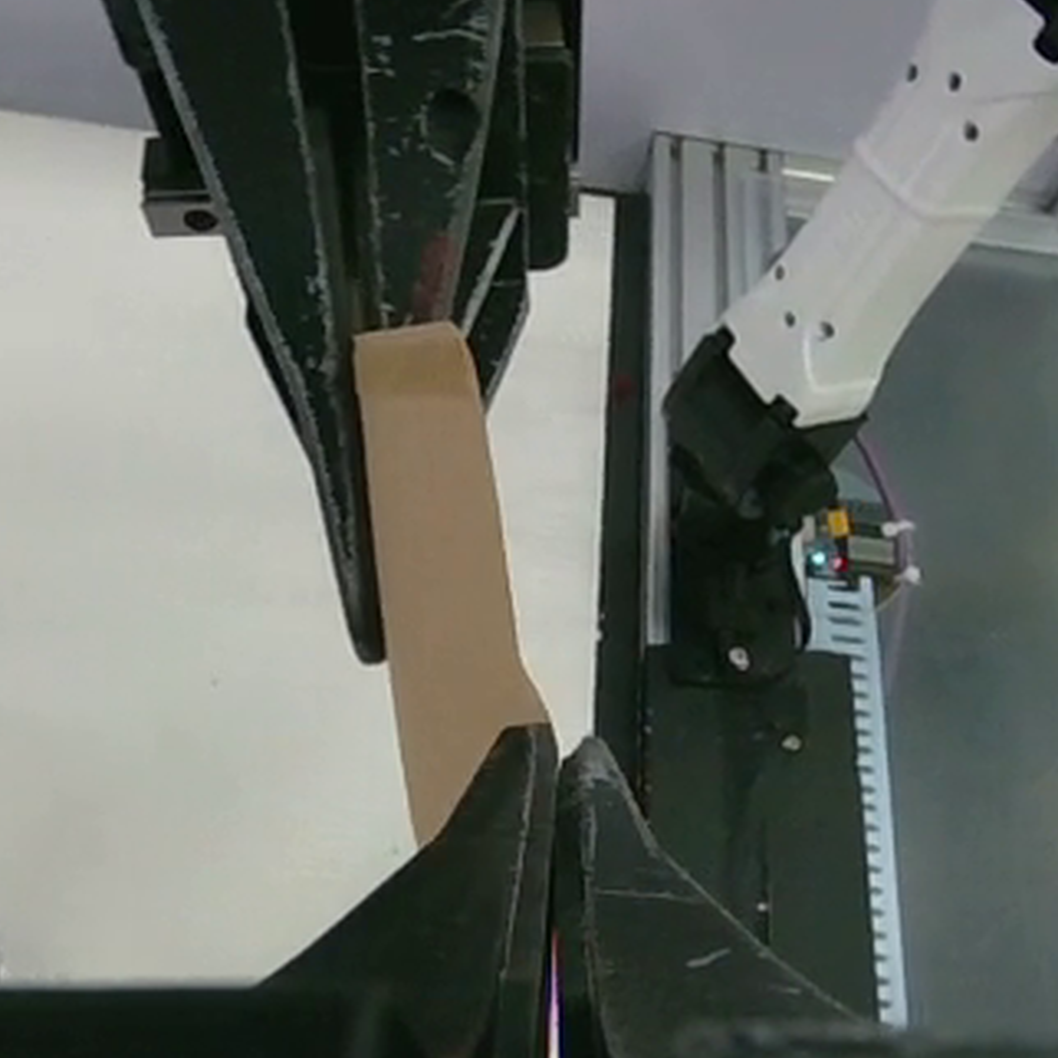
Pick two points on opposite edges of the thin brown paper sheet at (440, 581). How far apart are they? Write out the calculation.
Physical size: about 1.9 cm
Edge pixels: (381, 590), (507, 572)
Size in pixels = sqrt((507 - 381)^2 + (590 - 572)^2) = 127 px
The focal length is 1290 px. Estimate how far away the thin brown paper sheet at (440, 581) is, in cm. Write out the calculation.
Distance = focal length * physical size / size in pixels = 1290 * 1.9 / 127 = 19.3 cm
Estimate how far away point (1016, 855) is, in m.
0.659
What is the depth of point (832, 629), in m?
0.711
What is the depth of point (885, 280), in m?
0.533
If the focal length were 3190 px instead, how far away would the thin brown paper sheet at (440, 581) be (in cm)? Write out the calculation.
Distance = focal length * physical size / size in pixels = 3190 * 1.9 / 127 = 47.7 cm
